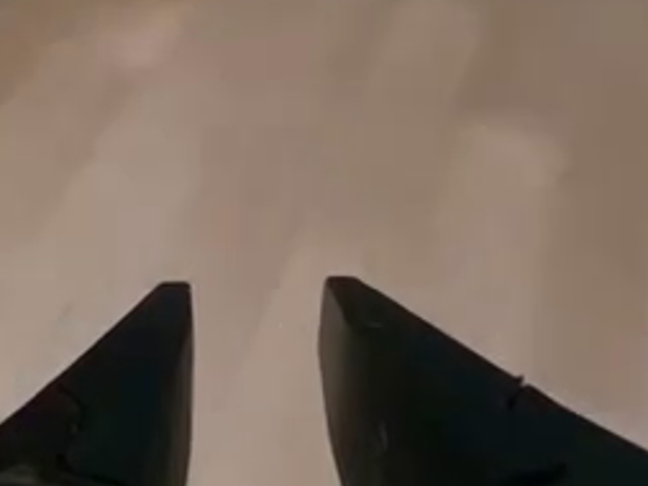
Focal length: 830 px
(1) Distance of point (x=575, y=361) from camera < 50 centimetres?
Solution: Yes.
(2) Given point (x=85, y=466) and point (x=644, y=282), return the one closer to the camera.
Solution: Point (x=85, y=466).
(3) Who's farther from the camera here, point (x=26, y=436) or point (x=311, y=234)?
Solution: Point (x=311, y=234).
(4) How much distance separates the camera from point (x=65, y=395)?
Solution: 7.2 centimetres.
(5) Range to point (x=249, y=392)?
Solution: 30.5 centimetres.
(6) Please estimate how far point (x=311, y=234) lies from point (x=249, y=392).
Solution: 7.9 centimetres.
